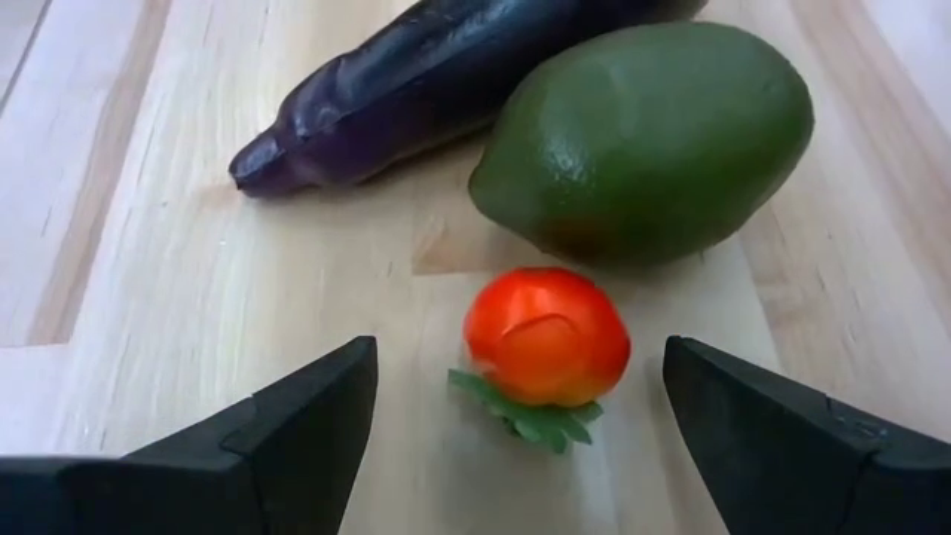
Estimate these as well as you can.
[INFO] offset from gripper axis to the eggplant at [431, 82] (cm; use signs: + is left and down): [2.2, -5.9]
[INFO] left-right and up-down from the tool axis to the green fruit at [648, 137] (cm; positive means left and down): [-2.2, -4.8]
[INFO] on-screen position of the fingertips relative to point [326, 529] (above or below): above
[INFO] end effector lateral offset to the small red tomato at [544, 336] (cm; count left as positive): -0.2
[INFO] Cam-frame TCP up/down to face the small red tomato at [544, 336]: up
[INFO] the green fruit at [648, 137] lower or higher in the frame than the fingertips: higher
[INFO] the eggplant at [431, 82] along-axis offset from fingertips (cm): 3.5
